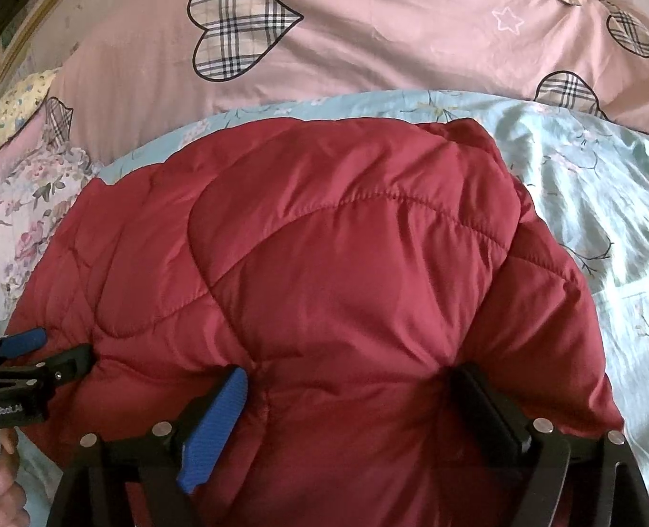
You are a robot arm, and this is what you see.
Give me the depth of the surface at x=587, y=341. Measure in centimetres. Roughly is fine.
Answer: 8 cm.
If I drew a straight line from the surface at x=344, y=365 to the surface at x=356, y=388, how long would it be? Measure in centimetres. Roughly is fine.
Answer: 1 cm.
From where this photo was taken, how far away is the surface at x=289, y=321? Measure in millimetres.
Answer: 110 mm.
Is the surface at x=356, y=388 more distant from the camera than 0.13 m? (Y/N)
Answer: N.
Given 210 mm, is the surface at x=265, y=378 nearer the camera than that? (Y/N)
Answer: Y.
